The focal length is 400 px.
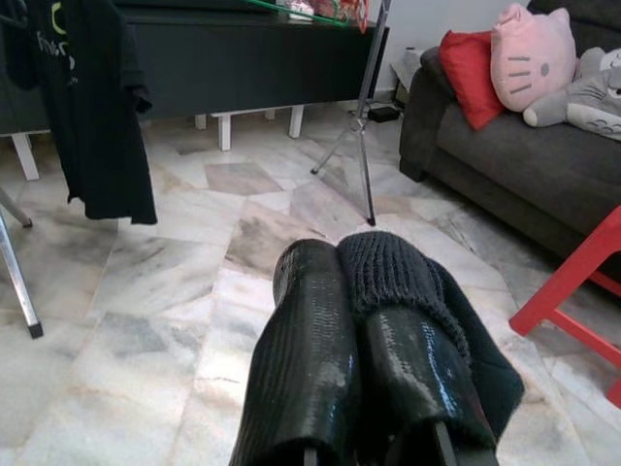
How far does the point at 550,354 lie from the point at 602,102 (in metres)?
0.836

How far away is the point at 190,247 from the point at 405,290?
1.230 metres

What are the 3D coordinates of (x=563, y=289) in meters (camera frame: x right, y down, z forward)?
(0.671, 0.155, 1.041)

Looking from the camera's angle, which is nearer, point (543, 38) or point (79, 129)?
point (79, 129)

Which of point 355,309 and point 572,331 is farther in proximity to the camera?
point 572,331

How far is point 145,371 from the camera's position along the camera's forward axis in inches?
35.12

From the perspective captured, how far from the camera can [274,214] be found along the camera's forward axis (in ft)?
4.682

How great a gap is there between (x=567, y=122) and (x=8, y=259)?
1702 mm

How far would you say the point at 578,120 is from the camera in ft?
4.327

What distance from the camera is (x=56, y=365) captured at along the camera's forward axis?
0.874 m

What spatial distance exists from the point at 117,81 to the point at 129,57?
0.074 m

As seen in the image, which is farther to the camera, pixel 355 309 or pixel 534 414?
pixel 534 414

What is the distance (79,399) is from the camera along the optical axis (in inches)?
32.42

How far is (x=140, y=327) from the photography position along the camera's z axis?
3.207ft

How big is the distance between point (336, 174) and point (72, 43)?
44.38 inches

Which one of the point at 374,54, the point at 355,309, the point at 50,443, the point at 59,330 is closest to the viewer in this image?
the point at 355,309

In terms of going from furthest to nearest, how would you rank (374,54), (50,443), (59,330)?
1. (374,54)
2. (59,330)
3. (50,443)

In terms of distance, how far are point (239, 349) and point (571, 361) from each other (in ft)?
3.012

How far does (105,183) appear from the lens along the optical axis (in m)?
0.932

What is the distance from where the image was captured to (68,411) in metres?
0.804

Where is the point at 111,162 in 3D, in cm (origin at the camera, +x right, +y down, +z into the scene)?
(-46.6, -16.0, 90.6)

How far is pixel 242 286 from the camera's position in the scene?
44.48 inches

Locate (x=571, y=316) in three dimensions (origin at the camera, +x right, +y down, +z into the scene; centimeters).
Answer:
(82.9, 27.2, 124.3)
